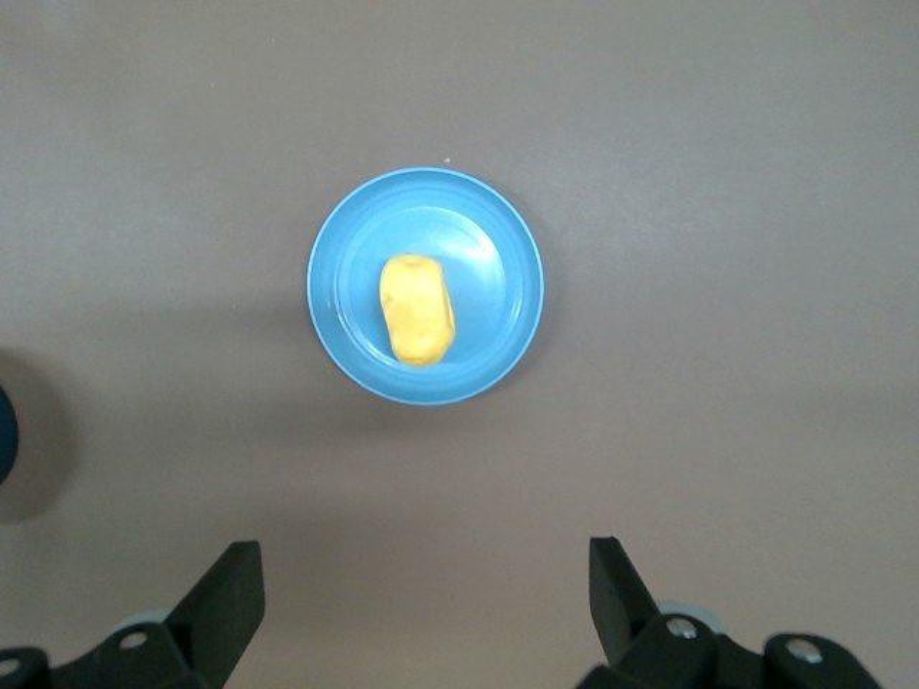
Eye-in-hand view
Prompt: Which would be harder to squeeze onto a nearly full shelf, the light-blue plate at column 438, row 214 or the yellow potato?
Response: the light-blue plate

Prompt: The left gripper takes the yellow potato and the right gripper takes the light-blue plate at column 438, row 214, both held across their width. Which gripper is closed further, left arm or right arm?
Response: left arm

